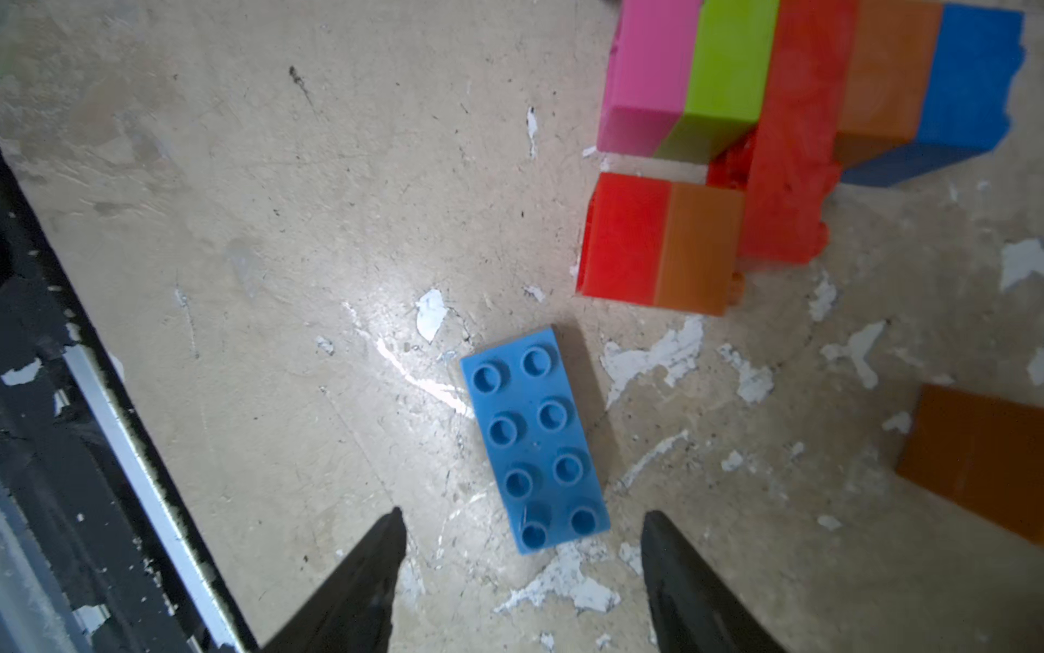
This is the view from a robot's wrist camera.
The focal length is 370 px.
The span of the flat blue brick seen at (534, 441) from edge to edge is 3.2 centimetres.
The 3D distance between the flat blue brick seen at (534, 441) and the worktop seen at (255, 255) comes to 12.4 centimetres.
